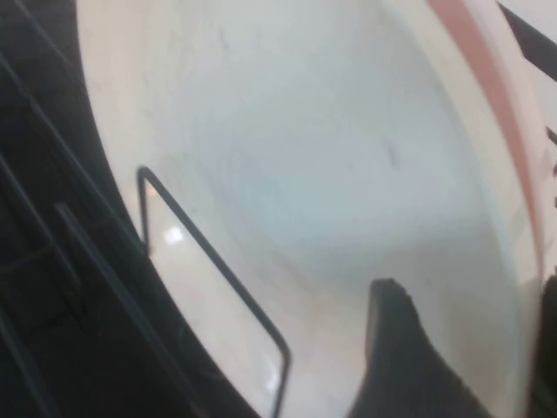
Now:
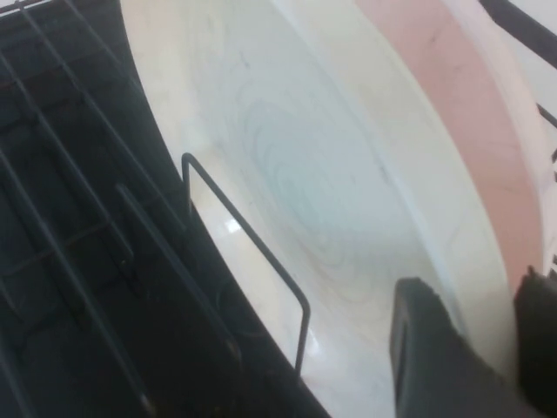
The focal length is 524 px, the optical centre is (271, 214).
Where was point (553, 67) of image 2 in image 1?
[554, 79]
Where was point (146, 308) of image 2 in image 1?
[97, 348]
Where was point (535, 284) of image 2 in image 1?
on the gripper
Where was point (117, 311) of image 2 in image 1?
[61, 352]
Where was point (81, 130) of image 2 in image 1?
[25, 140]
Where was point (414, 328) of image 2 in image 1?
on the gripper
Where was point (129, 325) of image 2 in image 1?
[76, 368]
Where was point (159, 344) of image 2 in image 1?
[112, 390]
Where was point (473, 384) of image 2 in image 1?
on the gripper
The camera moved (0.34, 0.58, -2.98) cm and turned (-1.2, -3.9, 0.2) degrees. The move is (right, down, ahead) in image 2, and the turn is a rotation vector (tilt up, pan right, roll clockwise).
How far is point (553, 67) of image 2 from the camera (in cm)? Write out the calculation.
In image 1: (554, 79)
Lens distortion: small
With the camera's turn undone = (554, 79) rotated by (1.2, 3.9, -0.2) degrees = (603, 60)
Parallax in x = 603 - 553 = 50 px
Pixels from centre = 603 - 271 = 332 px
Depth = (focal length * move right - pixels from centre * move ahead) / parallax = (524 * 0.34 - 332 * (-2.98)) / 50 = (178.16 - (-989.36)) / 50 = 1167.52 / 50 = 23.4 cm
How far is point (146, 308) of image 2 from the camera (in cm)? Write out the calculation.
In image 1: (97, 348)
Lens distortion: small
With the camera's turn undone = (97, 348) rotated by (1.2, 3.9, -0.2) degrees = (137, 334)
Parallax in y = 334 - 308 = 26 px
Pixels from centre = 334 - 214 = 120 px
Depth = (focal length * move down - pixels from centre * move ahead) / parallax = (524 * 0.58 - 120 * (-2.98)) / 26 = (303.92 - (-357.6)) / 26 = 661.52 / 26 = 25.4 cm
